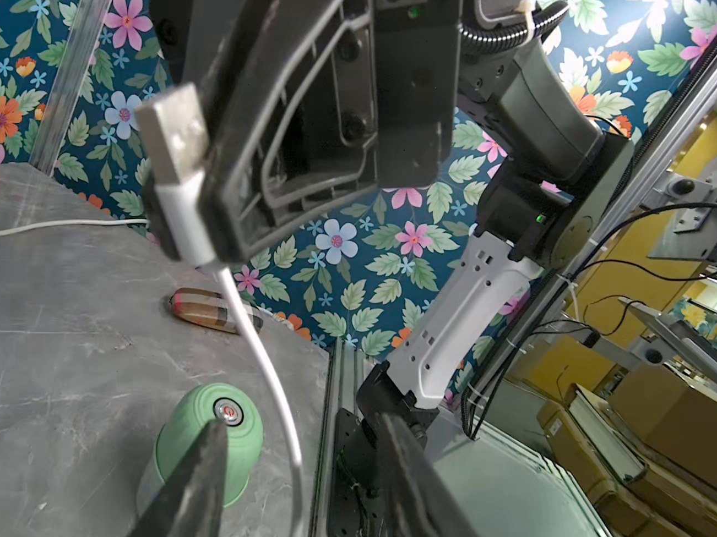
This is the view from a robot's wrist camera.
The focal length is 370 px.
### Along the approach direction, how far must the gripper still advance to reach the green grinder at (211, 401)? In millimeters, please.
161 millimeters

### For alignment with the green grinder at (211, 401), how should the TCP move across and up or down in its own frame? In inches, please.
3.4 inches left, 7.3 inches down

